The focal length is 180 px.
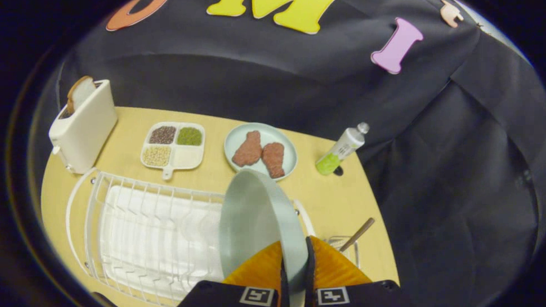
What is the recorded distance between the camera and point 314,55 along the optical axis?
18.80 inches

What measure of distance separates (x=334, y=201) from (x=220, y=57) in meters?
0.588

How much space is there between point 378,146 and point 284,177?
2.257 feet

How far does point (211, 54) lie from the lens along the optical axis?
43.3 centimetres

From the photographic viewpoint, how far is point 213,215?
1.079 ft

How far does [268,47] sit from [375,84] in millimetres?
430

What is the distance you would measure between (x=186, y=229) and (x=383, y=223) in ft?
1.788

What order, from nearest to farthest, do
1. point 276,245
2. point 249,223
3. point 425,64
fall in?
point 276,245 → point 249,223 → point 425,64

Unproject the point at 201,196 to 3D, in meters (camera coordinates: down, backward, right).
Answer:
(0.102, -0.356, -0.156)

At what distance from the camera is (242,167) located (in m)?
0.439

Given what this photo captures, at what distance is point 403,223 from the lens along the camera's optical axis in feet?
2.233

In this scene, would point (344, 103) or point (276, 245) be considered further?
point (344, 103)

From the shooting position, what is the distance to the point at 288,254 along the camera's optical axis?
9.4 cm

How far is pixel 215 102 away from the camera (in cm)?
57.9

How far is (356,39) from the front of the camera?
16.43 inches

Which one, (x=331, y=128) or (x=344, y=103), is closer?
(x=344, y=103)

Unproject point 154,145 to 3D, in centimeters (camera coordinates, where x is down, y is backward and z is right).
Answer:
(-3.1, -38.5, -30.8)

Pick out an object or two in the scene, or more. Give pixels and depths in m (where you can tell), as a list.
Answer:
- toaster (83,126)
- rack (149,232)
- small wire basket (346,245)
- counter (327,198): 0.458 m
- plate (254,223)
- bottle (342,148): 0.428 m
